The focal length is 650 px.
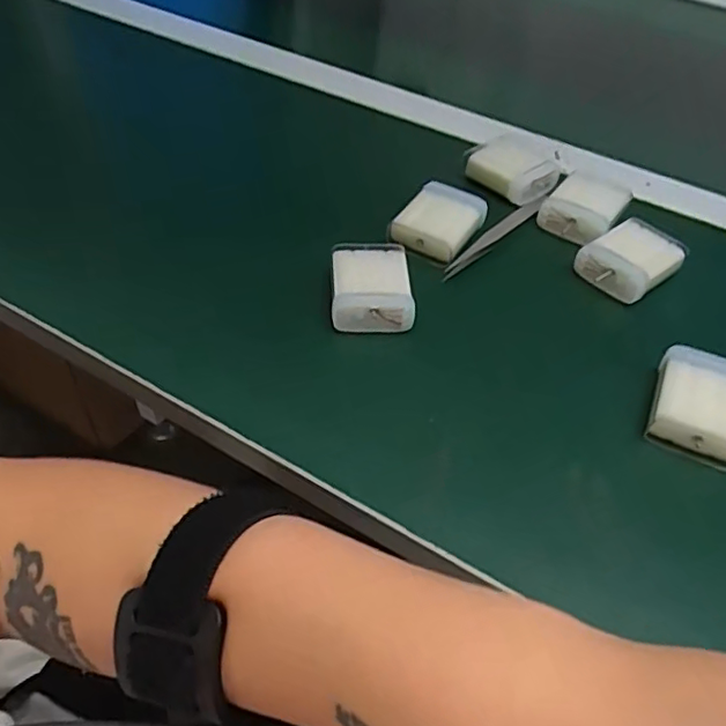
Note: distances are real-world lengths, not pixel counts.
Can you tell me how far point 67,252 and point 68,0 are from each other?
1.518 ft

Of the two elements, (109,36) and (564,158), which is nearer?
(564,158)

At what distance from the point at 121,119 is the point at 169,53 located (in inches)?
6.69

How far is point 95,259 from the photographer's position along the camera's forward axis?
38.42 inches

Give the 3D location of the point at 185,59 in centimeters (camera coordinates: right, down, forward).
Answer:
(-15.8, -27.1, 57.8)

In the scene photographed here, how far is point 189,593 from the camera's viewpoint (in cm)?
17.6

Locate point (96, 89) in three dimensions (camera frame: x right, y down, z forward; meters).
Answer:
(-0.282, -0.289, 0.685)

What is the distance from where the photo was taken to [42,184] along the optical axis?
2.866ft

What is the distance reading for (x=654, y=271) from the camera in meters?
0.36

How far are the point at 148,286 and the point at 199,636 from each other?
89.5 cm

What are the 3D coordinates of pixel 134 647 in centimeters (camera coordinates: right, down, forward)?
(-6.2, 7.8, 17.6)

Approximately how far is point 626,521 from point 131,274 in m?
0.88

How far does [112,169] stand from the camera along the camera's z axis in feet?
2.69

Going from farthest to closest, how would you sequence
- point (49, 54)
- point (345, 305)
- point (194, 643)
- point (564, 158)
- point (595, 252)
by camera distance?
point (49, 54), point (564, 158), point (595, 252), point (345, 305), point (194, 643)

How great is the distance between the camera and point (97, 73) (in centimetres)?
66.0

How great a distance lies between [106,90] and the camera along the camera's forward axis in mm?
681

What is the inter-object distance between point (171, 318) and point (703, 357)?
0.87 metres

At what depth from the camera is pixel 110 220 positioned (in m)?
0.90

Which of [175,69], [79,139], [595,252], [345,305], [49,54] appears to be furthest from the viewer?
[79,139]

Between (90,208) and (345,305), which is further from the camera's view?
(90,208)

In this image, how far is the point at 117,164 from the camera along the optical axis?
2.633 ft

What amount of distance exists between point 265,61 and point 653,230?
13.68 inches
